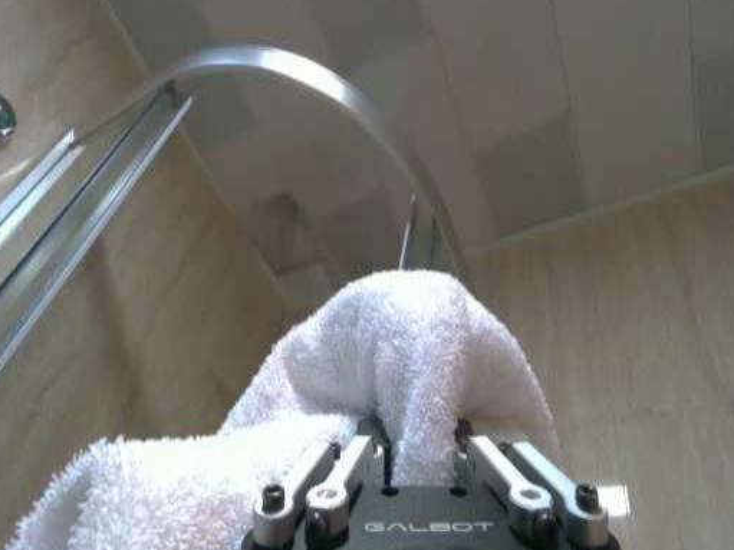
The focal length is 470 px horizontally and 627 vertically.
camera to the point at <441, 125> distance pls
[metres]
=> It's 1.426 metres away.
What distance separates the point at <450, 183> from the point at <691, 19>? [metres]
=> It comes to 0.720 metres.
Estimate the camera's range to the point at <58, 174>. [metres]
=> The camera is 1.208 metres from the point at <58, 174>.
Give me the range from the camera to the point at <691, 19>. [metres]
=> 1.152 metres from the camera.
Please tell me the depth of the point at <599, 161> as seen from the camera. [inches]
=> About 54.8 inches from the camera.
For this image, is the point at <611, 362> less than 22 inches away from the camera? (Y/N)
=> N
